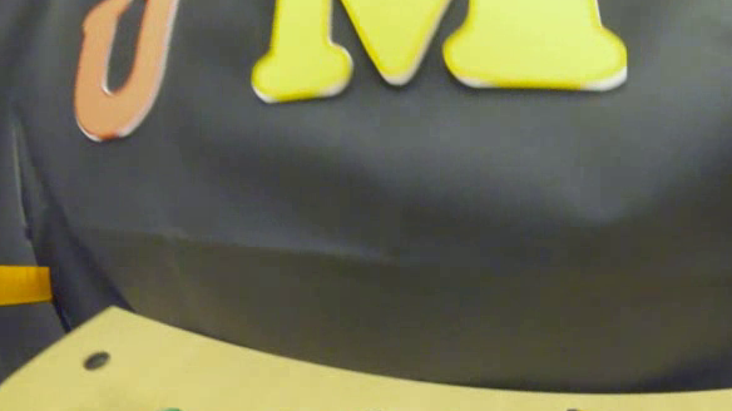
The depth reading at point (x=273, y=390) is 42.3 cm.
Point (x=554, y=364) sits 35.8 cm from the camera.
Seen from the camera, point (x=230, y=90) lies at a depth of 39.8 cm.
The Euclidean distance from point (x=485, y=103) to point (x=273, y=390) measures 41.6 cm.
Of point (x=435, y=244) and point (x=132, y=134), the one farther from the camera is point (x=132, y=134).
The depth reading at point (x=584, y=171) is 28.0 cm.
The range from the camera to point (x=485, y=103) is 29.9 cm.
